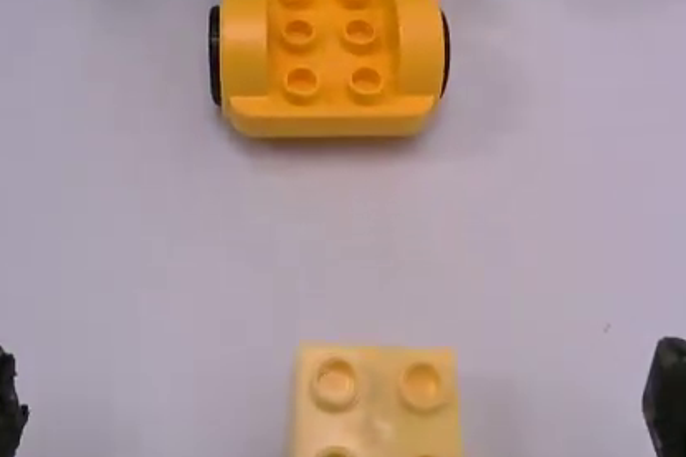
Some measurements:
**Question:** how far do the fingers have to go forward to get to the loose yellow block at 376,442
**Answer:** about 1.2 centimetres

